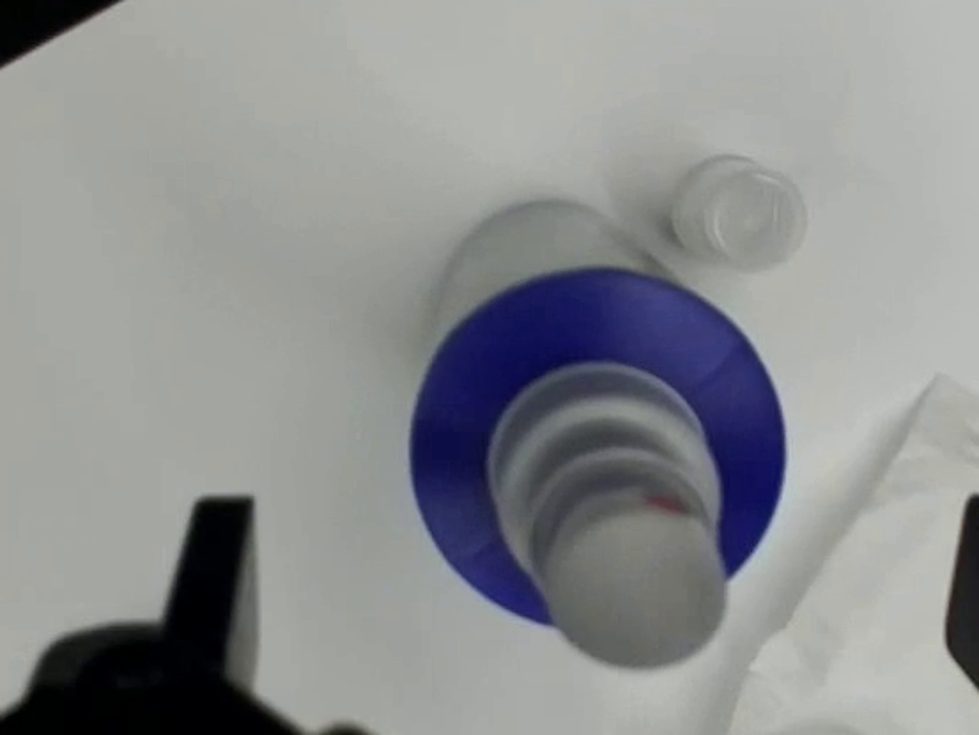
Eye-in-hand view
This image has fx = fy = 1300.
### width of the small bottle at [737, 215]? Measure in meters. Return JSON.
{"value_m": 0.029}

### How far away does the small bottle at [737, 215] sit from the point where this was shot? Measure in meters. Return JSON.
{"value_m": 0.283}

